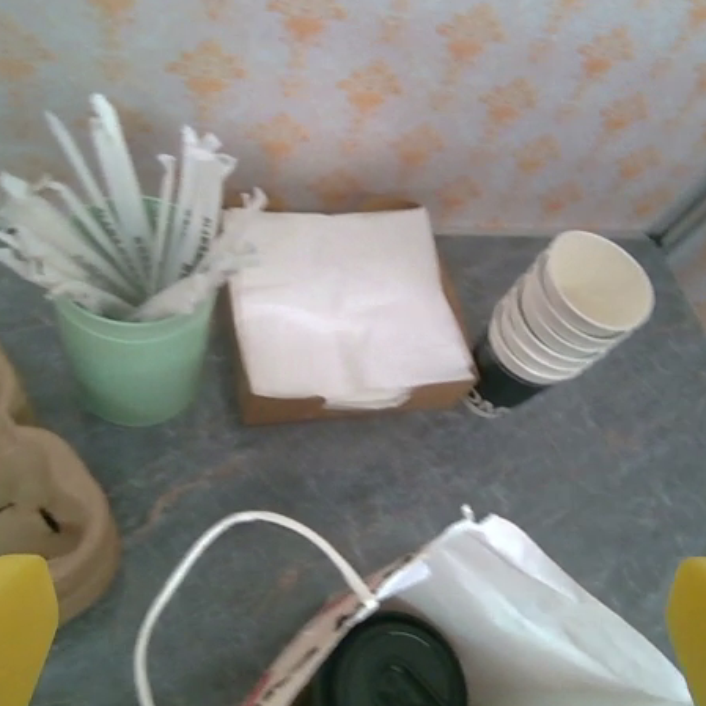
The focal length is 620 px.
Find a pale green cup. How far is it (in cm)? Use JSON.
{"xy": [137, 370], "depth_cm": 42.4}
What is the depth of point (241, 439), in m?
0.521
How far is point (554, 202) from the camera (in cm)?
74.8
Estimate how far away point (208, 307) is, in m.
0.417
